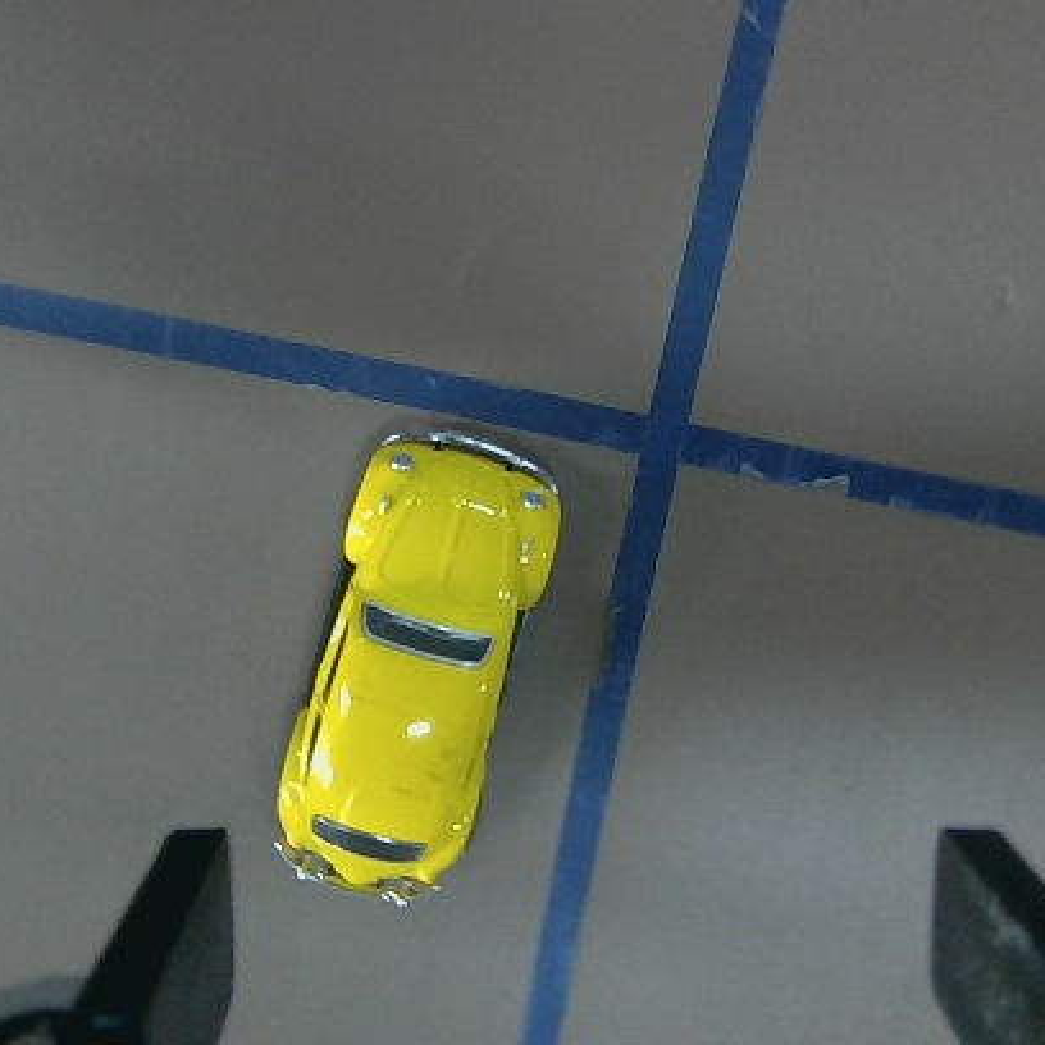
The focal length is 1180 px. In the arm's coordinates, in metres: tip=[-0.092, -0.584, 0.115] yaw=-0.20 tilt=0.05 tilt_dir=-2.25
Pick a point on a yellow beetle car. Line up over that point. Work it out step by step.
Yellow beetle car: pixel (457, 518)
Where the gripper would land: (547, 603)
Error right in the picture ≈ -0.020 m
Error up in the picture ≈ 0.025 m
Picture right, in the arm's axes = (cos(yaw), sin(yaw)) = (cos(-0.20), sin(-0.20)) = (0.980, -0.199)
Picture up, in the arm's axes = (-sin(yaw), cos(yaw)) = (0.199, 0.980)
Move = error right · picture right + error up · picture up = -0.020 · (0.980, -0.199) + 0.025 · (0.199, 0.980) = (-0.015, 0.028) m
Target = tip + move = (-0.092, -0.584) + (-0.015, 0.028) = (-0.107, -0.556) m
Length of the move = √((-0.015)² + 0.028²) = 0.032 m
Lined up already (within 0.02 m)? 0.032 ≥ 0.02, so no
